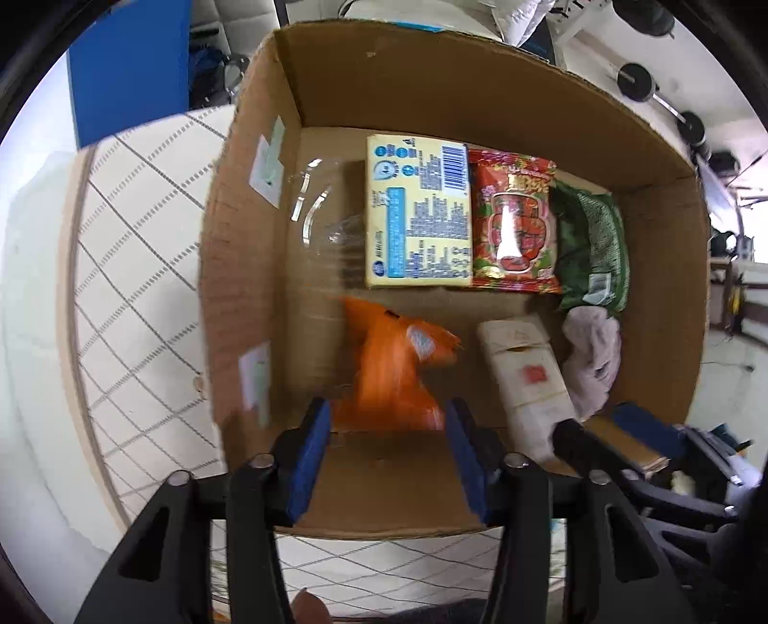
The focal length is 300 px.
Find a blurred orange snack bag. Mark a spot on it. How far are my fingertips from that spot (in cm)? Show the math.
Where the fingertips would meet: pixel (385, 402), depth ~ 13.1 cm
Blurred orange snack bag: pixel (389, 370), depth ~ 15.6 cm
Ahead = object depth - fingertip depth = 15.6 - 13.1 = 2.5 cm
Right of the fingertips ~ 0.2 cm
Down from the fingertips ~ -1.1 cm
Distance = sqrt(ahead**2 + right**2 + down**2) = sqrt(2.5**2 + 0.2**2 + (-1.1)**2) = 2.7 cm
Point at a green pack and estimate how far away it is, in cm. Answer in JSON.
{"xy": [595, 250], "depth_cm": 18.5}
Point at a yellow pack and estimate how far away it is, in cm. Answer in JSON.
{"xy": [418, 211], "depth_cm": 15.4}
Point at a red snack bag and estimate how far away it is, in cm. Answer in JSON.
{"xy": [514, 226], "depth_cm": 18.6}
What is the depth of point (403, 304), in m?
0.21
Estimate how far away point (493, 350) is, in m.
0.20
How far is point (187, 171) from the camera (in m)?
0.18
